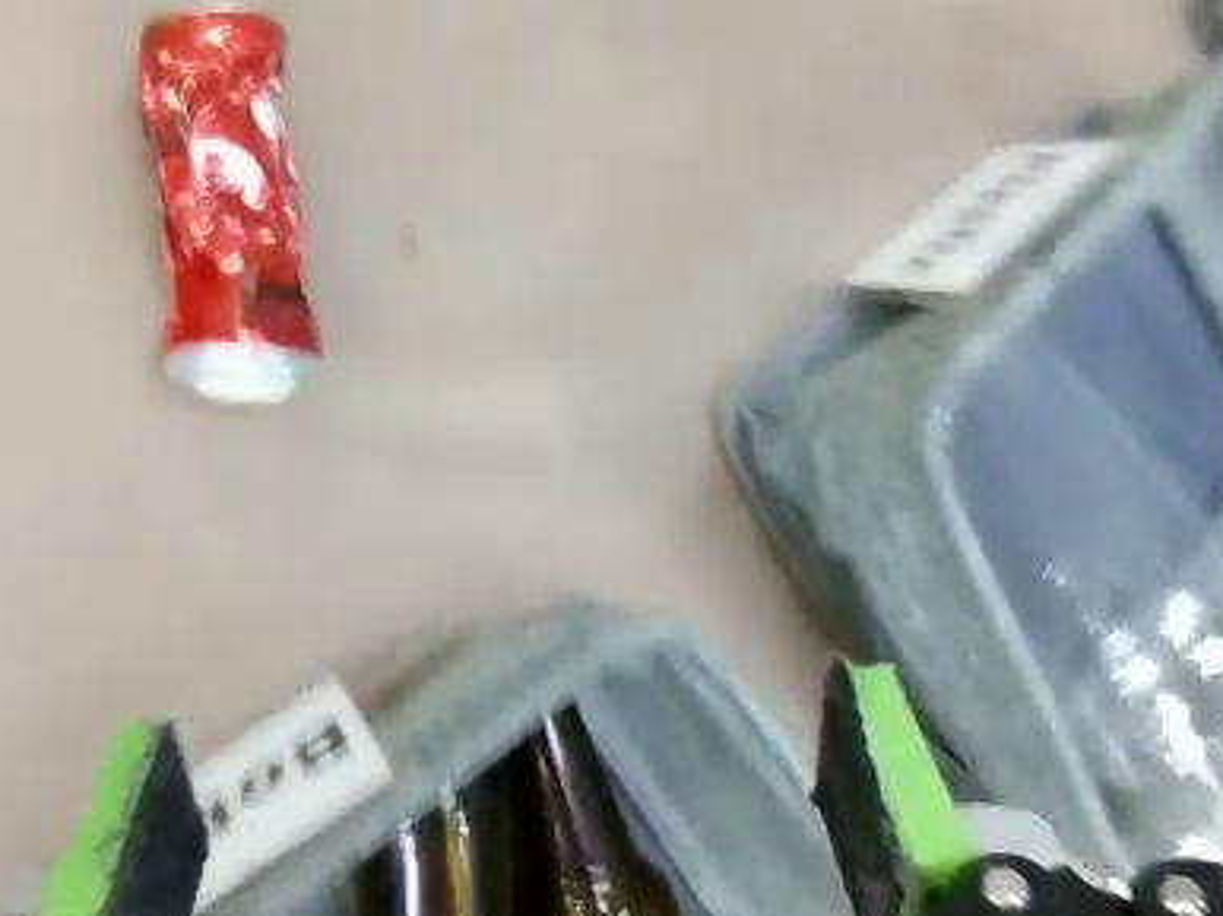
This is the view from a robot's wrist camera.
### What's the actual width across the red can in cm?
4.4cm

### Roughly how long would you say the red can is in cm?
12.7cm

